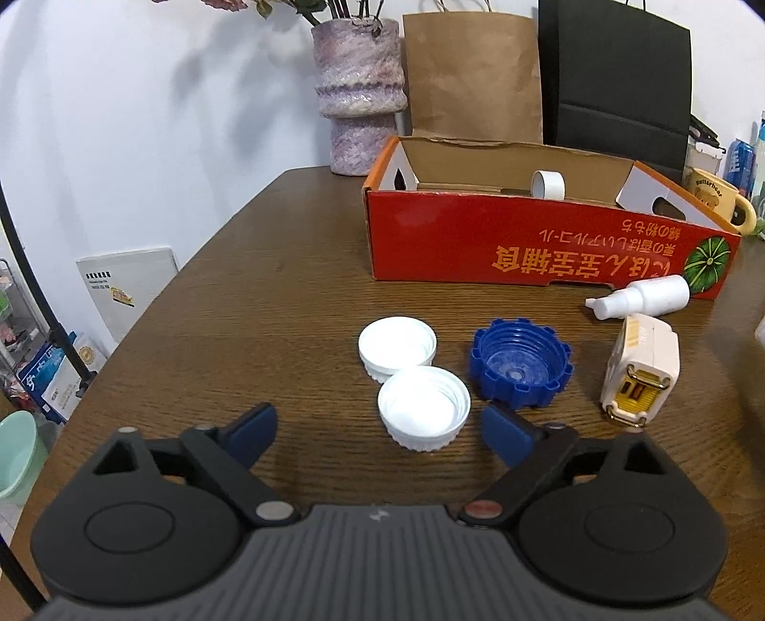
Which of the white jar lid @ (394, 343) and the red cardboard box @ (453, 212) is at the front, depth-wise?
The white jar lid
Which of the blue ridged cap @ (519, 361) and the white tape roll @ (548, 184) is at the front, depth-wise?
The blue ridged cap
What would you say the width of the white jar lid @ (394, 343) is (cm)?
4.2 centimetres
